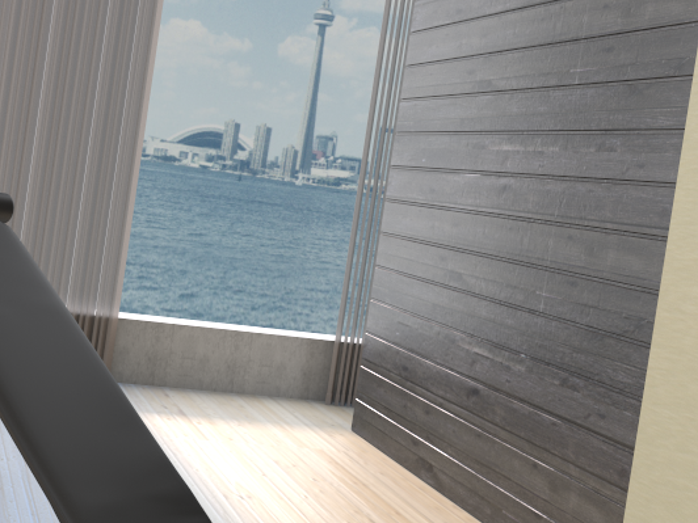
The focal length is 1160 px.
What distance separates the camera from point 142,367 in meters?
4.68

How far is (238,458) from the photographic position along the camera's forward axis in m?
3.71

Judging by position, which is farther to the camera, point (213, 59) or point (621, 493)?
point (213, 59)

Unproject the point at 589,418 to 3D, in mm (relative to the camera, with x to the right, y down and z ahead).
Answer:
(598, 391, 2940)

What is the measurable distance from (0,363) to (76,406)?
0.19m

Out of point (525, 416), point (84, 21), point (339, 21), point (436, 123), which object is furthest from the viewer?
point (339, 21)

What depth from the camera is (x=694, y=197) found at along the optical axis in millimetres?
1217

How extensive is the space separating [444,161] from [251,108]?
3098cm

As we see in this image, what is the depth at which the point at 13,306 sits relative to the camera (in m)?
2.71

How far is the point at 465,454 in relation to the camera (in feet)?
11.6

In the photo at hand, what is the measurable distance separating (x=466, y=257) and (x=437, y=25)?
93cm

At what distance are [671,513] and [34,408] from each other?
161 cm

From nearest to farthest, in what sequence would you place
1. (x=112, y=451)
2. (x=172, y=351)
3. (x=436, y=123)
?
(x=112, y=451), (x=436, y=123), (x=172, y=351)

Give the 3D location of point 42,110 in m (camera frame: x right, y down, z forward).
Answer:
(-1.17, -0.57, 4.37)

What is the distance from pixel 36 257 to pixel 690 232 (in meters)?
3.56

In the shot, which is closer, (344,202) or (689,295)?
(689,295)

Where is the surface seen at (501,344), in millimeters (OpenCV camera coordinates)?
(442, 239, 3408)

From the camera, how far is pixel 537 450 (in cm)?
316

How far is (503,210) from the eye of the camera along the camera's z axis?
3496 mm

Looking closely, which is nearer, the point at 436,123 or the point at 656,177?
the point at 656,177

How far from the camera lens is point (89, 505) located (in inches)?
90.9

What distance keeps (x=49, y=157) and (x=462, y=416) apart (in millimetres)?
1905

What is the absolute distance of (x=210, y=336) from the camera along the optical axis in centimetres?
477
